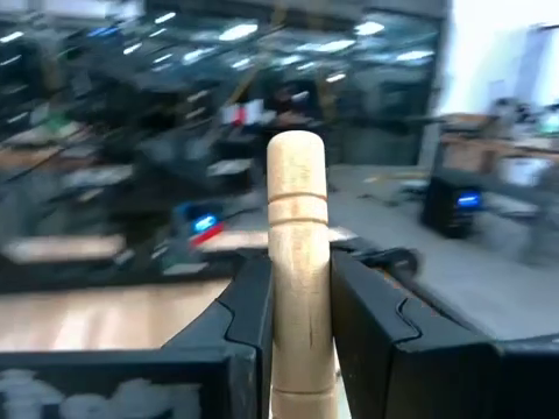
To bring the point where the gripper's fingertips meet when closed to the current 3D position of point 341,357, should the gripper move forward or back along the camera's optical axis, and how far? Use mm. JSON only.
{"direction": "back", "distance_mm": 23}

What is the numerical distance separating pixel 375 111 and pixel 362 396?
16.422 feet

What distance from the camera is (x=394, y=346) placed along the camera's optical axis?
6.1cm

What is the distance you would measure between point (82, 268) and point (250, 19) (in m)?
4.180

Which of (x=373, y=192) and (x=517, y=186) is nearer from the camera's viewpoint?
(x=517, y=186)

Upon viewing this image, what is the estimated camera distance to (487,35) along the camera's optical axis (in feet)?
14.608

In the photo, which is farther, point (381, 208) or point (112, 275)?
point (381, 208)

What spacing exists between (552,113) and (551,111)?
2.3 centimetres

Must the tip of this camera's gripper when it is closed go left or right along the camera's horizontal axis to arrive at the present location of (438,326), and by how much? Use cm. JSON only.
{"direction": "right", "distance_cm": 1.9}

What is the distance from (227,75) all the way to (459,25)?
283.0cm

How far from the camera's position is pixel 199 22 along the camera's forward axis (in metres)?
3.952

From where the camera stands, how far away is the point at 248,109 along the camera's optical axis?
4.047 metres

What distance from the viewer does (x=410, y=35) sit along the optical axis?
457.4 centimetres

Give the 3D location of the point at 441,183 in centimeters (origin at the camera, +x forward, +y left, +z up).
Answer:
(327.4, -139.7, 22.7)

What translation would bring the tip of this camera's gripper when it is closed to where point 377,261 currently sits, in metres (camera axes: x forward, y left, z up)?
(0.496, -0.148, -0.065)

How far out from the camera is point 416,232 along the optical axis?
3.331m

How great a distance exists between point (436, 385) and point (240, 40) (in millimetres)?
4492

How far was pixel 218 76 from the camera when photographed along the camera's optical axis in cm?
416.2

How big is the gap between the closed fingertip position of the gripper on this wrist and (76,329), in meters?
0.391

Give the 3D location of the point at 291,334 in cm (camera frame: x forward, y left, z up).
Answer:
(9.4, -0.3, -3.1)

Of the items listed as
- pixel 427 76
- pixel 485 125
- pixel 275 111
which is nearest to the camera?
pixel 485 125

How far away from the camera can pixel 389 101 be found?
475.9cm

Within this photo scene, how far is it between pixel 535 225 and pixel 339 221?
58.62 inches

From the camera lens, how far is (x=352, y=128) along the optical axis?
15.654ft

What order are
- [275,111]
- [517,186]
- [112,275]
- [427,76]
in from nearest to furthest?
1. [112,275]
2. [517,186]
3. [275,111]
4. [427,76]

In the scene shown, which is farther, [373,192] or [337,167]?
[337,167]

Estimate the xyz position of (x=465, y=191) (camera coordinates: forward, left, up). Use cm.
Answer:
(311.1, -151.7, 14.9)
